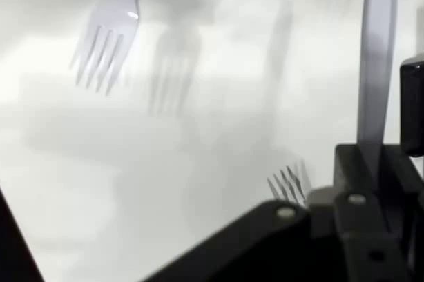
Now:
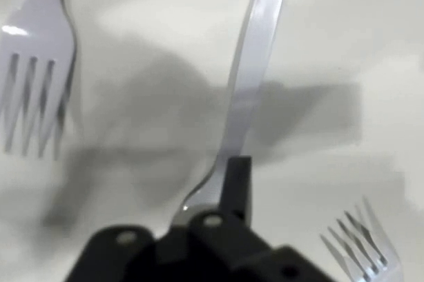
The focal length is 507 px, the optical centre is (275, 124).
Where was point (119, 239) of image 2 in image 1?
on the gripper
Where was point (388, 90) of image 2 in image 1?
[334, 91]
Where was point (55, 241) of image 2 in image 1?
[98, 148]
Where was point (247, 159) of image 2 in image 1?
moved
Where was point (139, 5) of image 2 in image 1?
[184, 6]
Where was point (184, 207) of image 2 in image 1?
[183, 142]
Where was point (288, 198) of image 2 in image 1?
[252, 149]
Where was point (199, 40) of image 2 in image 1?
[218, 36]
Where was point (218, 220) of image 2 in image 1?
on the gripper
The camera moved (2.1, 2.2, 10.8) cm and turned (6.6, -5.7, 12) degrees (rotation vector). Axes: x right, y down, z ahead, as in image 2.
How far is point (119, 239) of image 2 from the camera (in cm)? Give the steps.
Same point in image 1: it moves with the camera, so can't triangulate
Estimated depth ≈ 11.0 cm
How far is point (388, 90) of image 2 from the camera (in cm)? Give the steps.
Same point in image 1: (334, 91)
Lens distortion: small
With the camera's turn undone = (334, 91) rotated by (-6.6, 5.7, -12) degrees = (383, 132)
Parallax in y = 132 − 90 = 42 px
Pixels from centre = 132 − 124 = 8 px
Depth = (focal length × move down − pixels from centre × move ahead) ÷ parallax = (507 × 2.2 − 8 × 10.8) ÷ 42 = (1115.4 − 86.4) ÷ 42 = 1029 ÷ 42 = 24.5 cm
